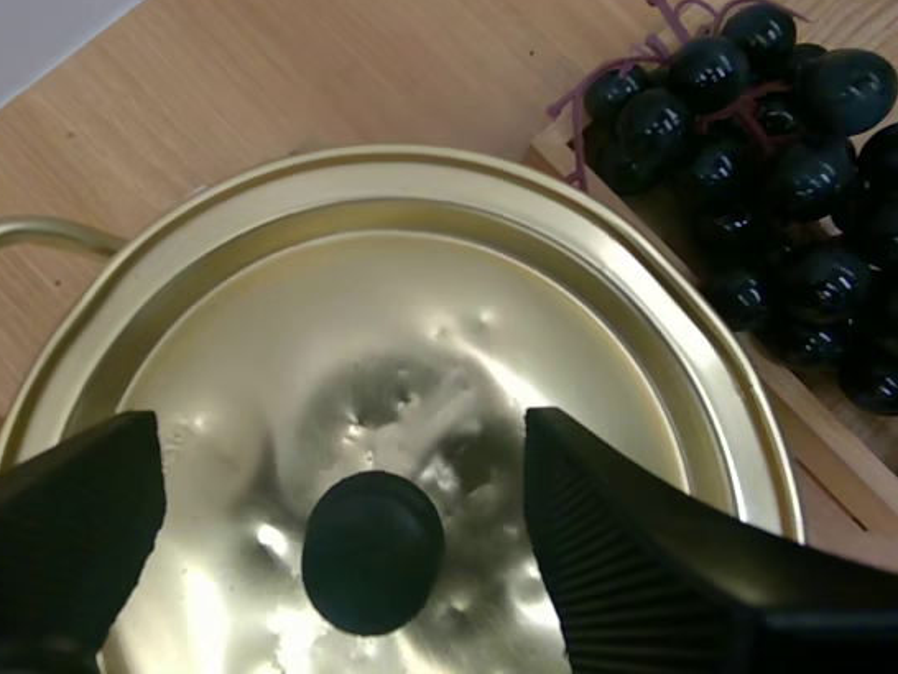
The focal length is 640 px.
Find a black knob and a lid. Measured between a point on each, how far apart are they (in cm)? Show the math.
Black knob: pixel (374, 546), depth ≈ 10.7 cm
Lid: pixel (341, 313), depth ≈ 14.6 cm
Difference in the image plane ≈ 3.8 cm
Depth difference = 14.6 - 10.7 = 3.9 cm
Distance = sqrt(difference in the image plane^2 + depth difference^2) = sqrt(3.8^2 + 3.9^2) = 5.4 cm
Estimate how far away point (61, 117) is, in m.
0.24
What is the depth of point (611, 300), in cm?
14.4
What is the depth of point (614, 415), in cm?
13.9
